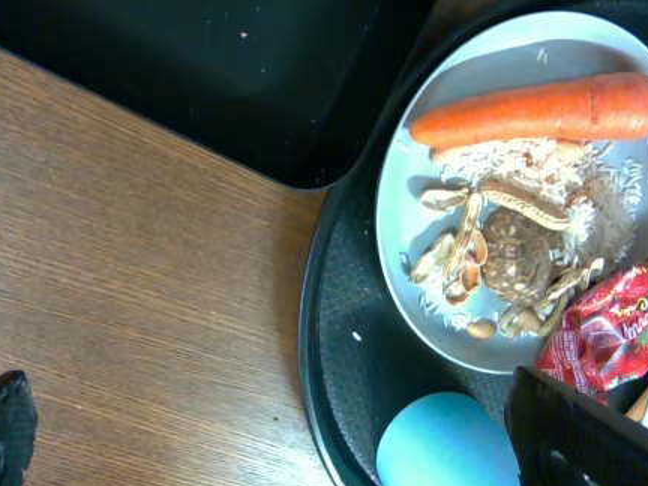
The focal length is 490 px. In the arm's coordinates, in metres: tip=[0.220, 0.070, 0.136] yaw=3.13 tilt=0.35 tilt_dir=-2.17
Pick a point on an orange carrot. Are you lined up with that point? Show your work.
Orange carrot: at (542, 110)
Spot straight below the gripper: (212, 244)
Gap right in the image ≈ 0.155 m
Gap up in the image ≈ 0.066 m
Image right, in the arm's axes = (cos(yaw), sin(yaw)) = (cos(3.13), sin(3.13)) = (-1.000, 0.012)
Image up, in the arm's axes = (-sin(yaw), cos(yaw)) = (-0.012, -1.000)
Move = gap right × image right + gap up × image up = 0.155 × (-1.000, 0.012) + 0.066 × (-0.012, -1.000) = (-0.156, -0.064) m
New position = tip + move = (0.220, 0.070) + (-0.156, -0.064) = (0.064, 0.006) m
Distance to move = √((-0.156)² + (-0.064)²) = 0.169 m
Lined up (within 0.02 m)? 0.169 ≥ 0.02, so no
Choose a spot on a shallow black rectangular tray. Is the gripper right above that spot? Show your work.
Shallow black rectangular tray: at (168, 42)
Spot straight below the gripper: (212, 244)
Gap right in the image ≈ -0.019 m
Gap up in the image ≈ 0.093 m
Image right, in the arm's axes = (cos(yaw), sin(yaw)) = (cos(3.13), sin(3.13)) = (-1.000, 0.012)
Image up, in the arm's axes = (-sin(yaw), cos(yaw)) = (-0.012, -1.000)
Move = gap right × image right + gap up × image up = -0.019 × (-1.000, 0.012) + 0.093 × (-0.012, -1.000) = (0.018, -0.093) m
New position = tip + move = (0.220, 0.070) + (0.018, -0.093) = (0.238, -0.023) m
Distance to move = √(0.018² + (-0.093)²) = 0.095 m
Lined up (within 0.02 m)? 0.095 ≥ 0.02, so no
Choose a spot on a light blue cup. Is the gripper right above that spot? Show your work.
Light blue cup: at (444, 444)
Spot straight below the gripper: (212, 244)
Gap right in the image ≈ 0.116 m
Gap up in the image ≈ -0.105 m
Image right, in the arm's axes = (cos(yaw), sin(yaw)) = (cos(3.13), sin(3.13)) = (-1.000, 0.012)
Image up, in the arm's axes = (-sin(yaw), cos(yaw)) = (-0.012, -1.000)
Move = gap right × image right + gap up × image up = 0.116 × (-1.000, 0.012) + (-0.105) × (-0.012, -1.000) = (-0.115, 0.106) m
New position = tip + move = (0.220, 0.070) + (-0.115, 0.106) = (0.105, 0.176) m
Distance to move = √((-0.115)² + 0.106²) = 0.156 m
Lined up (within 0.02 m)? 0.156 ≥ 0.02, so no
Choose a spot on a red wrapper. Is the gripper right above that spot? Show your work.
Red wrapper: at (617, 320)
Spot straight below the gripper: (212, 244)
Gap right in the image ≈ 0.208 m
Gap up in the image ≈ -0.042 m
Image right, in the arm's axes = (cos(yaw), sin(yaw)) = (cos(3.13), sin(3.13)) = (-1.000, 0.012)
Image up, in the arm's axes = (-sin(yaw), cos(yaw)) = (-0.012, -1.000)
Move = gap right × image right + gap up × image up = 0.208 × (-1.000, 0.012) + (-0.042) × (-0.012, -1.000) = (-0.207, 0.044) m
New position = tip + move = (0.220, 0.070) + (-0.207, 0.044) = (0.013, 0.114) m
Distance to move = √((-0.207)² + 0.044²) = 0.212 m
Lined up (within 0.02 m)? 0.212 ≥ 0.02, so no
